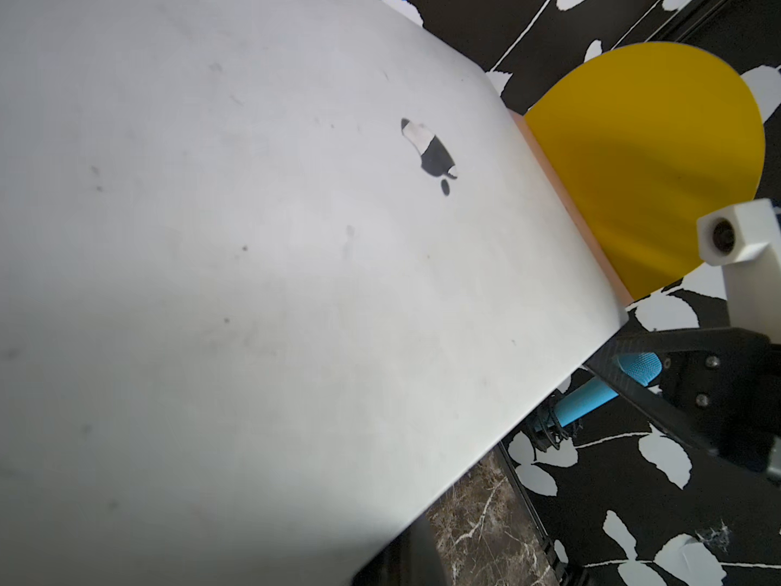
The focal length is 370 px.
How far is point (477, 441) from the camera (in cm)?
9.9
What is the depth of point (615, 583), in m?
0.736
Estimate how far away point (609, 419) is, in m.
0.695
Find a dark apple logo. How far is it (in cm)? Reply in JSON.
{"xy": [438, 165], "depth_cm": 15.9}
